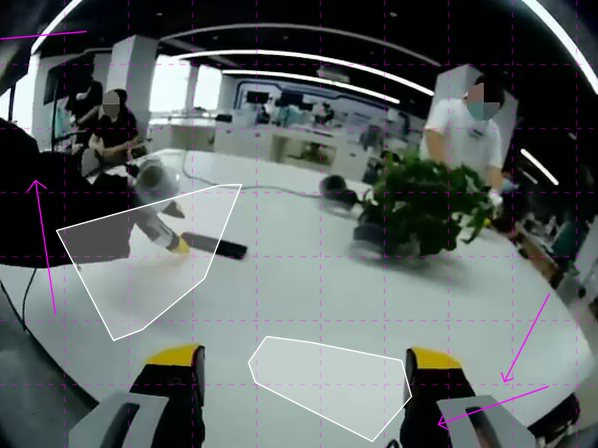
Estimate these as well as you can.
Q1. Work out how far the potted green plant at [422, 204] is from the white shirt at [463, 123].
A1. 933 mm.

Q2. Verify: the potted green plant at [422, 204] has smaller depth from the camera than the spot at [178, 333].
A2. No.

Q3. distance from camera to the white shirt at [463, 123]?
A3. 936 mm.

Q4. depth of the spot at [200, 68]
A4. 4039 mm.

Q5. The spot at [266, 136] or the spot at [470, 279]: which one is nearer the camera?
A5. The spot at [470, 279].

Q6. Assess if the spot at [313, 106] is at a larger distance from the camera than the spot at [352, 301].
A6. Yes.

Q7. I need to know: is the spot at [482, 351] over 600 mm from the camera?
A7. No.

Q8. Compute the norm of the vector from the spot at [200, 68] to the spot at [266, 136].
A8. 3530 mm.

